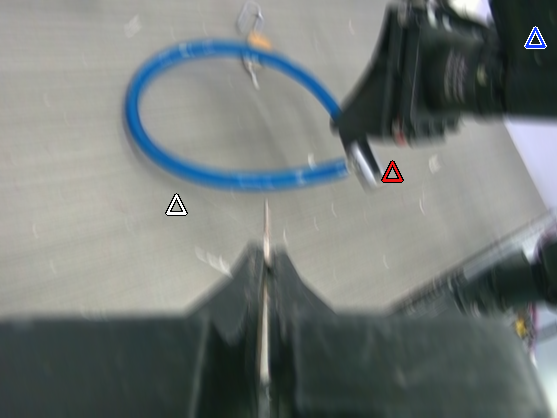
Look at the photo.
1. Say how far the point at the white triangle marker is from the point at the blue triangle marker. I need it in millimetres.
285
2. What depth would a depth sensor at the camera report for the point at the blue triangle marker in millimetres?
191
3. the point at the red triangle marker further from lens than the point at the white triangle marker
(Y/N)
Y.
